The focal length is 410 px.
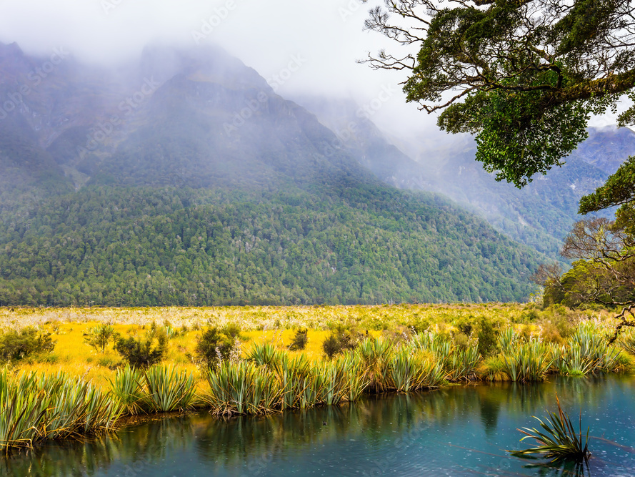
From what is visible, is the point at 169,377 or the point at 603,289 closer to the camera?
the point at 169,377

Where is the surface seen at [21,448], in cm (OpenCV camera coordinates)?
(-550, 389, 744)

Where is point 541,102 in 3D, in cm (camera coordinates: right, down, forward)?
(429, -261, 801)

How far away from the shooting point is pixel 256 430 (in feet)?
29.8

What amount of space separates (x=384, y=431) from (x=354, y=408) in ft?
6.48

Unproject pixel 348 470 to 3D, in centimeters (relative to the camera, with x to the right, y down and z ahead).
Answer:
(52, 396, 701)

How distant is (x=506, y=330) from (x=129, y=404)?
13.4 m

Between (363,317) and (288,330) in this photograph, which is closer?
(288,330)

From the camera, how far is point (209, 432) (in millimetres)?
8986

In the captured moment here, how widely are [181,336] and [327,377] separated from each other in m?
12.3

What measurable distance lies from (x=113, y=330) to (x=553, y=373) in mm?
21629

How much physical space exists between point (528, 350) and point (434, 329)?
361cm

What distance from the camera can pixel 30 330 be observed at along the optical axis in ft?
48.7

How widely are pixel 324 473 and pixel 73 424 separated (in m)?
5.30

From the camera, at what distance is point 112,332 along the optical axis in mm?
20309

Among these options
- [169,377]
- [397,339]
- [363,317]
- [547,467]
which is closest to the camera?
[547,467]

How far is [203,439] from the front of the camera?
852cm

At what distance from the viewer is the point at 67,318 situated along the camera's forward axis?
107 ft

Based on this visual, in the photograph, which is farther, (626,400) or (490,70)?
(626,400)

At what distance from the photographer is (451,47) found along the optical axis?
27.2 feet

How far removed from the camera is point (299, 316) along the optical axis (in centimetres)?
3821

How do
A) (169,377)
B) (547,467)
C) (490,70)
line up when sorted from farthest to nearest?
(169,377)
(490,70)
(547,467)

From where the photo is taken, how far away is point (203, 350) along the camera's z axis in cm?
1389
